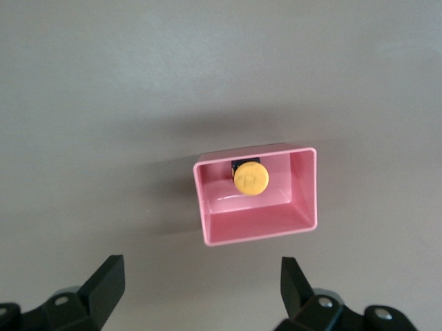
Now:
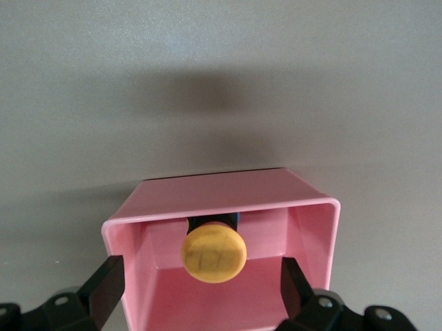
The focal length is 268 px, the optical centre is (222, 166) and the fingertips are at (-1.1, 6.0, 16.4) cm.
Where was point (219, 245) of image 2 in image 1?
[254, 171]
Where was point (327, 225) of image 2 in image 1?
[311, 163]
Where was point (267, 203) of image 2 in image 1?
[276, 151]
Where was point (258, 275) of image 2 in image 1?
[275, 212]
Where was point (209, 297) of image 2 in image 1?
[246, 223]
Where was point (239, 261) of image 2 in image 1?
[265, 180]
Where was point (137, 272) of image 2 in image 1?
[204, 201]
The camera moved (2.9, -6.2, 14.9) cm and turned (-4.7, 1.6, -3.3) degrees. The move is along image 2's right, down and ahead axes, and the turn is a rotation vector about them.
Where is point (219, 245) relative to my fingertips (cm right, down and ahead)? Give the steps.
In image 1: (254, 171)
Lens distortion: small
With the camera's turn undone = (254, 171) rotated by (4.7, -1.6, 3.3) degrees = (247, 151)
Parallax in y = 151 - 245 = -94 px
Pixels from centre = 151 - 166 = -15 px
Depth = (focal length * move down - pixels from centre * move ahead) / parallax = (268 * (-6.2) - (-15) * 14.9) / (-94) = (-1661.6 - (-223.5)) / (-94) = -1438.1 / (-94) = 15.3 cm
Right of the camera = (x - centre x) * depth / focal length = (219 - 222) * 15.3 / 268 = -0.2 cm
Down from the camera = (y - centre y) * depth / focal length = (245 - 166) * 15.3 / 268 = 4.5 cm
Offset = (right, down, depth) - fingertips = (-0.2, 4.5, 15.3) - (-1.1, 6.0, 16.4) = (0.9, -1.5, -1.1) cm
Between the fingers? maybe
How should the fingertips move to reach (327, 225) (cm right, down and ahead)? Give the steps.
In image 1: (311, 163)
Lens distortion: small
With the camera's turn undone = (311, 163) rotated by (4.7, -1.6, 3.3) degrees = (304, 146)
Parallax in y = 146 - 225 = -79 px
Pixels from centre = 146 - 166 = -20 px
Depth = (focal length * move down - pixels from centre * move ahead) / parallax = (268 * (-6.2) - (-20) * 14.9) / (-79) = (-1661.6 - (-298)) / (-79) = -1363.6 / (-79) = 17.3 cm
Right of the camera = (x - centre x) * depth / focal length = (327 - 222) * 17.3 / 268 = 6.8 cm
Down from the camera = (y - centre y) * depth / focal length = (225 - 166) * 17.3 / 268 = 3.8 cm
Offset = (right, down, depth) - fingertips = (6.8, 3.8, 17.3) - (-1.1, 6.0, 16.4) = (7.9, -2.2, 0.9) cm
Between the fingers? no
